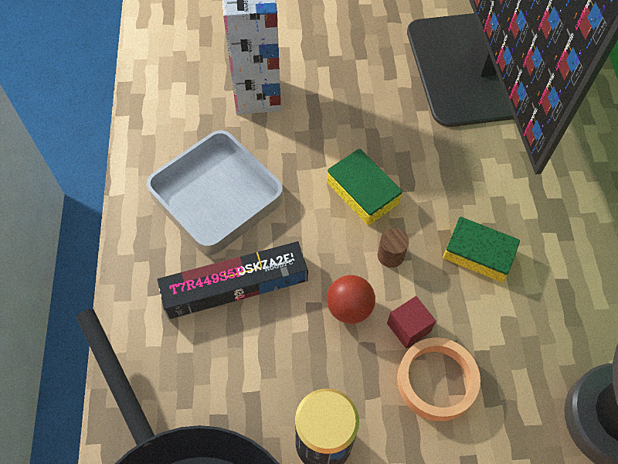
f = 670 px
1. Distance, the box near <232, 280> to the monitor near <526, 60>, in centimeters?
Approximately 46.8 centimetres.
2. The can near <325, 427> vs the monitor near <526, 60>: is the first one farther from the camera? Return a boolean.
False
3. What's the distance from my viewpoint to the box near <232, 280>, in centimeters?
Approximately 85.2 centimetres.
4. The can near <325, 427> from the surface at <432, 5>, distance, in centimeters?
Approximately 76.7 centimetres.
5. In this picture, how far from the camera is the surface at <222, 59>, in centimeters?
Approximately 107.6 centimetres.
6. From where this photo was taken, how far away is the surface at <232, 69>, in centimeters?
Approximately 93.6 centimetres.
